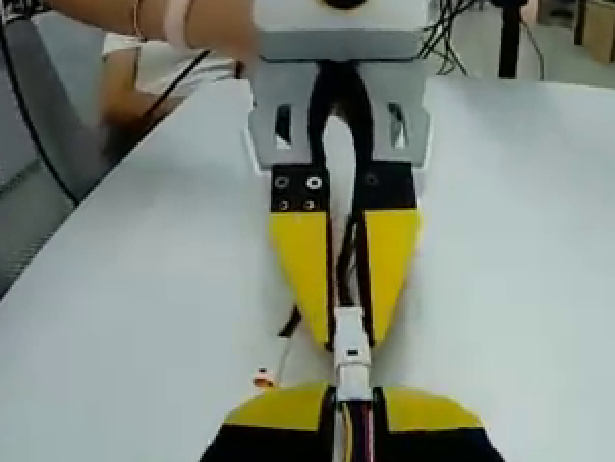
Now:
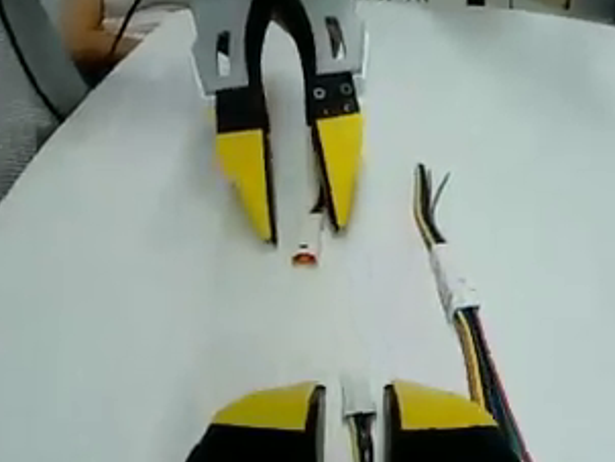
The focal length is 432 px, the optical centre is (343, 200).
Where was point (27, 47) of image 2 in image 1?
[44, 126]
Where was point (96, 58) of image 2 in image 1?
[131, 119]
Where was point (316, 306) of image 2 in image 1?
hidden
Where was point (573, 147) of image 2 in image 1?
[571, 253]
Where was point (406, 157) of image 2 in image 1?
hidden
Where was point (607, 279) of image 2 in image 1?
[571, 415]
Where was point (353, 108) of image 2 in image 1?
moved
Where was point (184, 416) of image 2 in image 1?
out of view
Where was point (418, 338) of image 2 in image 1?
out of view
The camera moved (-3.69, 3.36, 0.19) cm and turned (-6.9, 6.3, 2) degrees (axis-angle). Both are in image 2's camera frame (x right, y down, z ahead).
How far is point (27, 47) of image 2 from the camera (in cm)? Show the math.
Same point in image 1: (44, 126)
Lens distortion: too large to triangulate
Estimated depth ~ 25.6 cm
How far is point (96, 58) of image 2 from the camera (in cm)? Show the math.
Same point in image 1: (131, 119)
Lens distortion: too large to triangulate
Estimated depth ~ 72.6 cm
